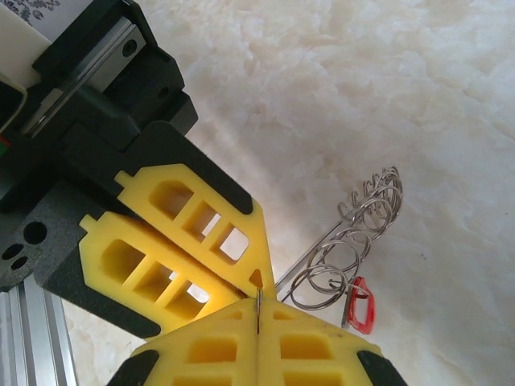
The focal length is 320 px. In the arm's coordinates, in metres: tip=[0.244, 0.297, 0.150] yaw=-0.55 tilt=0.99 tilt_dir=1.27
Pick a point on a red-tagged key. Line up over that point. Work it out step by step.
Red-tagged key: at (365, 327)
Spot straight below the gripper: (331, 343)
Offset right in the image ≈ 0.023 m
Offset up in the image ≈ 0.008 m
Image right, in the arm's axes = (cos(yaw), sin(yaw)) = (cos(-0.55), sin(-0.55)) = (0.853, -0.523)
Image up, in the arm's axes = (-sin(yaw), cos(yaw)) = (0.523, 0.853)
Move = offset right × image right + offset up × image up = 0.023 × (0.853, -0.523) + 0.008 × (0.523, 0.853) = (0.024, -0.005) m
Goal = tip + move = (0.244, 0.297) + (0.024, -0.005) = (0.268, 0.292) m
Distance to move = √(0.024² + (-0.005)²) = 0.025 m
Lined up to begin with (within 0.02 m)? 0.025 ≥ 0.02, so no
